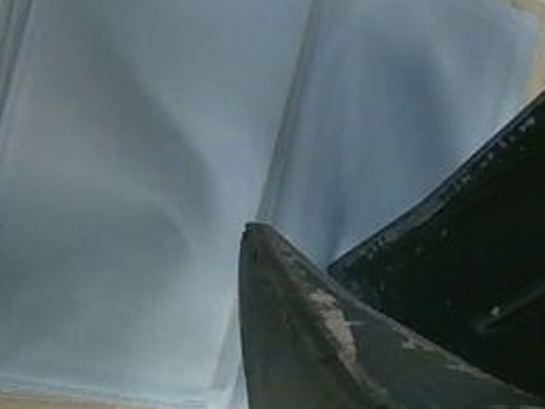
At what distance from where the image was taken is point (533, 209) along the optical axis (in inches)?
5.95

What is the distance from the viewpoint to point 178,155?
0.172 meters

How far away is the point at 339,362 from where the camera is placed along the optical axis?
0.092 meters

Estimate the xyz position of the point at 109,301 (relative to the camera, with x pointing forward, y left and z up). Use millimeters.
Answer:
(167, 31, -18)

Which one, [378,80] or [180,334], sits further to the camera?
[378,80]

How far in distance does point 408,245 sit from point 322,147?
38mm

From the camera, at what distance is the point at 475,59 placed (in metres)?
0.218

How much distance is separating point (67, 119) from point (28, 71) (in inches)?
0.44

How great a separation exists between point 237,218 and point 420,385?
9.8 cm

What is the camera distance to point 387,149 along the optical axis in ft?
0.678

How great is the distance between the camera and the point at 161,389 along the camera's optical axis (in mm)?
176

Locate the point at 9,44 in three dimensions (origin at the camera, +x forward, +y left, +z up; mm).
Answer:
(150, 45, 28)

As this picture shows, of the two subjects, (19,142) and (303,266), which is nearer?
(303,266)

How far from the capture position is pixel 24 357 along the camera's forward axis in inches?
6.21

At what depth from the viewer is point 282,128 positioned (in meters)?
0.188

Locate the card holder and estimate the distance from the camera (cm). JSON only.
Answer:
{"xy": [159, 109], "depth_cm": 16.8}

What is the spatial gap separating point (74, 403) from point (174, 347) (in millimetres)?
22

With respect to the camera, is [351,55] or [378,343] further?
[351,55]
